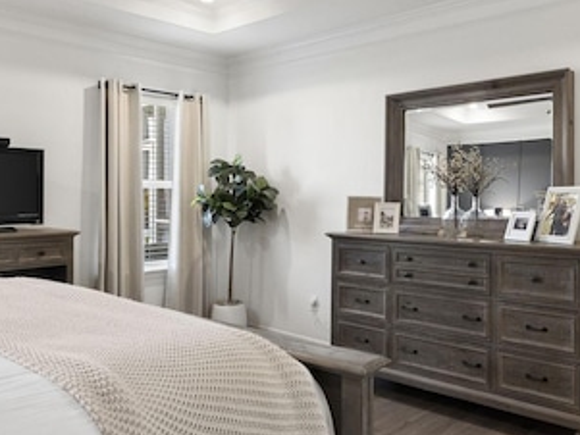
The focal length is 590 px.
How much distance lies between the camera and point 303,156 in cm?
475

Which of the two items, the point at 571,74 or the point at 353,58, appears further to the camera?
the point at 353,58

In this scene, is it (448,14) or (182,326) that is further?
(448,14)

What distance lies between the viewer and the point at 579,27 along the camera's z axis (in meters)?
3.17

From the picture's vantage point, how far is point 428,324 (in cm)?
334

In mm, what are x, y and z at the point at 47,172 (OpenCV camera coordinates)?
(-1727, -333, 4335)

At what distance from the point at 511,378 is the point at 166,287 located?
9.65 ft

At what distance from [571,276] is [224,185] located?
2.89 metres

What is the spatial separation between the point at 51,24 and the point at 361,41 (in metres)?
2.23

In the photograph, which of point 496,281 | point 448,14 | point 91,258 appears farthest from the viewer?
point 91,258

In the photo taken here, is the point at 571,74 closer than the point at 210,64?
Yes

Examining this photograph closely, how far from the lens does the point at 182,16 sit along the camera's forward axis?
14.4ft

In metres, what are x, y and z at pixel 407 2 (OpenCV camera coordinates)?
(0.77, -1.40, 3.71)

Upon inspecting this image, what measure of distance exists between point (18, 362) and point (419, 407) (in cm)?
254

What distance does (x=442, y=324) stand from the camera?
3272 mm

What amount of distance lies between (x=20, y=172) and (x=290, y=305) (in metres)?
2.24

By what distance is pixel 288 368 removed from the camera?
5.02 feet

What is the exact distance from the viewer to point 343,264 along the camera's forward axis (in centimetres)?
378

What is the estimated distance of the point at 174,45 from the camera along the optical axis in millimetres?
4881

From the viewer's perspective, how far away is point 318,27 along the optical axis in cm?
428

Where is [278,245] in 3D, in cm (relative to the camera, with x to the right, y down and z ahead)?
(-8, 23, 498)

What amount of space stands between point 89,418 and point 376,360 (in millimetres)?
805

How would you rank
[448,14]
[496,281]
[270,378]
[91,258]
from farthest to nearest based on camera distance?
[91,258], [448,14], [496,281], [270,378]
